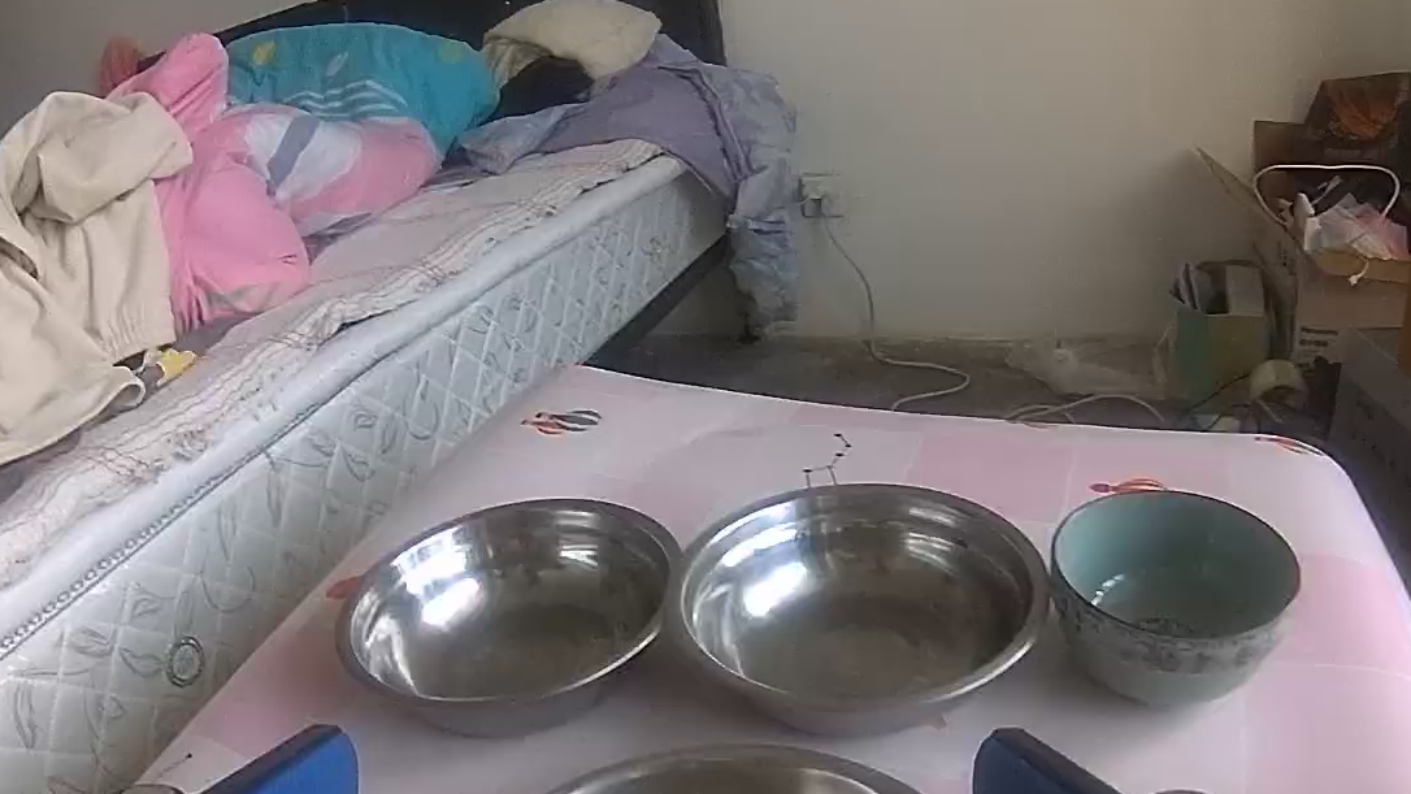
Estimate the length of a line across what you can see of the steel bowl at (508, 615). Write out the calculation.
Actual span: about 15.9 cm
Opposite edges: (337, 642), (669, 593)
Span in the image = sqrt((669 - 337)^2 + (642 - 593)^2) = 336 px
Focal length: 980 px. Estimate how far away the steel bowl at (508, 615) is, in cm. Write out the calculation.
Distance from the camera = focal length * actual span / span in the image = 980 * 15.9 / 336 = 46.4 cm
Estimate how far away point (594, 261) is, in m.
1.380
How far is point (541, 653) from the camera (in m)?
0.469
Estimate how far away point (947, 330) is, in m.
1.919
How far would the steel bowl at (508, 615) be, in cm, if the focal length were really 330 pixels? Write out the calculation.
Distance from the camera = focal length * actual span / span in the image = 330 * 15.9 / 336 = 15.6 cm
